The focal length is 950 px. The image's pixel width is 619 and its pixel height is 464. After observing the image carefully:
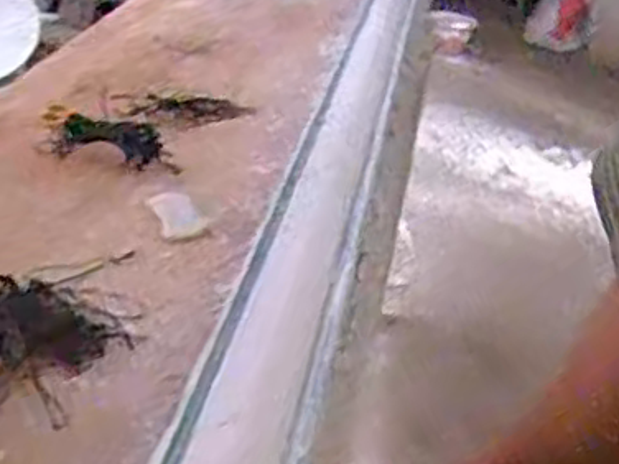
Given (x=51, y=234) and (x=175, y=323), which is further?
(x=51, y=234)

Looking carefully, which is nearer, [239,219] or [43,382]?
[43,382]

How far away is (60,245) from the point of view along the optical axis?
1088 millimetres

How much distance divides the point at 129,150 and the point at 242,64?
1.585 ft

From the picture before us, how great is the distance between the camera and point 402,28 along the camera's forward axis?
1.912 metres

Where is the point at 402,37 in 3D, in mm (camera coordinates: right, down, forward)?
(182, -384, 1858)

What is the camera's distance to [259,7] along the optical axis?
6.979 ft

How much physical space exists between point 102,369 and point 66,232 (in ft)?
0.802

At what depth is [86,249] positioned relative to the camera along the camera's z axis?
1.092 metres

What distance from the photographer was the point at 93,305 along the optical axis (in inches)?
39.50

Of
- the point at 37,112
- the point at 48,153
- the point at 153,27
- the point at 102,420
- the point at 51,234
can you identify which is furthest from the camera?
the point at 153,27

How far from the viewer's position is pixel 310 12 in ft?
7.011

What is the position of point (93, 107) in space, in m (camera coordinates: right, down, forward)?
(-0.320, -0.186, 1.450)

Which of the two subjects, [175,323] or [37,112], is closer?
[175,323]

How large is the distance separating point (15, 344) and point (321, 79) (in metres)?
0.922

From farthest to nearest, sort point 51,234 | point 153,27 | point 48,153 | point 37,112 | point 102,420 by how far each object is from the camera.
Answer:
point 153,27
point 37,112
point 48,153
point 51,234
point 102,420

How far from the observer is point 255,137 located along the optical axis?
146.1 cm

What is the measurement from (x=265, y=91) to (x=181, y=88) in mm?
142

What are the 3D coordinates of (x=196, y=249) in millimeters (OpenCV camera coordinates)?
(-130, 20, 1133)

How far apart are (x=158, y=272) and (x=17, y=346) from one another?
20.2cm

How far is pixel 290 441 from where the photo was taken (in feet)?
2.517

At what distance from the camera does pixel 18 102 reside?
4.820ft

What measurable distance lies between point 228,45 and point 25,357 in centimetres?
106.9
